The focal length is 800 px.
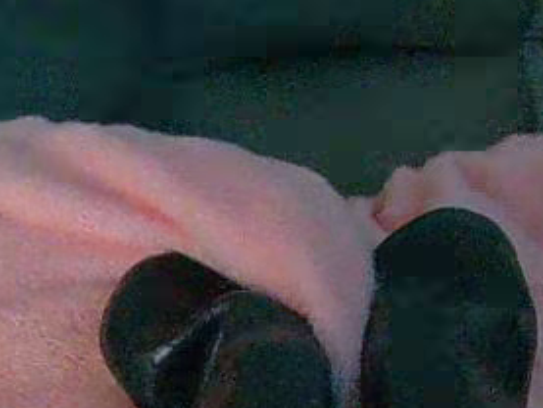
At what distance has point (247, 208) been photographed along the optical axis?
10.5 cm

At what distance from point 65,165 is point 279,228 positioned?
4.3 centimetres

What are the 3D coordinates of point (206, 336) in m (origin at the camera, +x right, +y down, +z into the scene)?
(-0.007, 0.015, 0.086)

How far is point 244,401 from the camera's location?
6.7 centimetres

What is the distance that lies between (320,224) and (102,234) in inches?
1.34

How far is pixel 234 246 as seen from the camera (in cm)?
10.0

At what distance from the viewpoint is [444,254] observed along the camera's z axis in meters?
0.098

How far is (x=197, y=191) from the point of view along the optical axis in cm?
11.1

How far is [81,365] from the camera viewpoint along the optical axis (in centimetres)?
10.3

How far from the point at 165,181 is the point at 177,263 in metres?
0.017

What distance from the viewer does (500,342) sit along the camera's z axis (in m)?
0.087

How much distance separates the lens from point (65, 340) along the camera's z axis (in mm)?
106

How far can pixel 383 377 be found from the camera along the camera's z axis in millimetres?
73

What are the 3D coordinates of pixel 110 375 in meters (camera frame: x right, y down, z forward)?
(-0.021, 0.022, 0.102)

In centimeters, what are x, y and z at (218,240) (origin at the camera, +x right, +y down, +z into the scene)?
(-0.7, 0.5, 10.3)

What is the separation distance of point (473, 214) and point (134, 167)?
50mm

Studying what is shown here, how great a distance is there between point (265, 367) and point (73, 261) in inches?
2.01

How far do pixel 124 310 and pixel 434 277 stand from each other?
37mm
